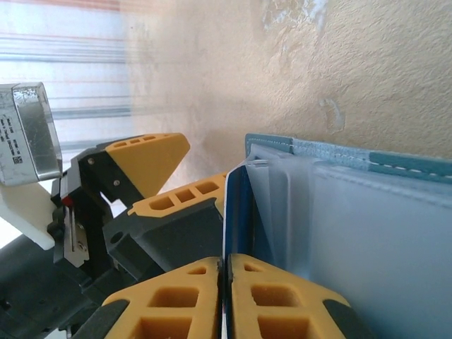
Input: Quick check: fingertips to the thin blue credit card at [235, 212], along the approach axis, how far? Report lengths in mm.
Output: 19 mm
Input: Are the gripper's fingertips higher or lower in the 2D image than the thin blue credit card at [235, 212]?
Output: lower
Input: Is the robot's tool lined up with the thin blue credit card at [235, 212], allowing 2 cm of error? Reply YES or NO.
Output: YES
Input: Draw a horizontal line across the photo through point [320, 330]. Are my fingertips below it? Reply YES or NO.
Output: NO
